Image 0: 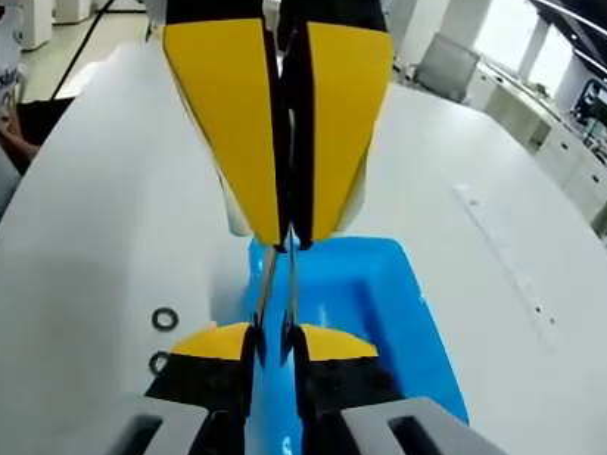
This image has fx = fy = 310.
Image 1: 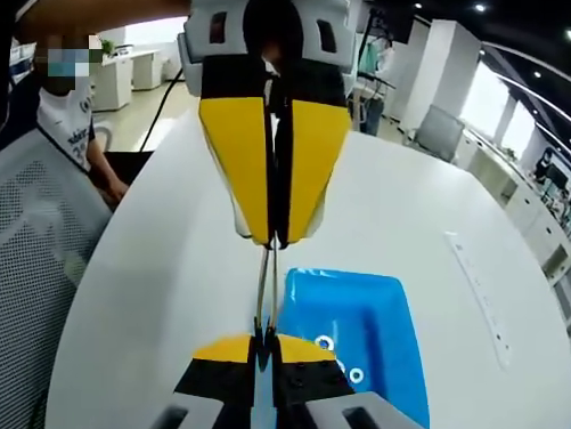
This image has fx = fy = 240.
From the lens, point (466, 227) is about 46.3 centimetres away.
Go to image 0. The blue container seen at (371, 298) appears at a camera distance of 25.3 centimetres.
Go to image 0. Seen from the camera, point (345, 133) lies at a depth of 6.2 centimetres.
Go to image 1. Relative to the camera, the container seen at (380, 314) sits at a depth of 23.1 centimetres.
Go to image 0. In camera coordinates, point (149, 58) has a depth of 48.1 centimetres.
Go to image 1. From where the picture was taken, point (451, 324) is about 25.2 centimetres away.
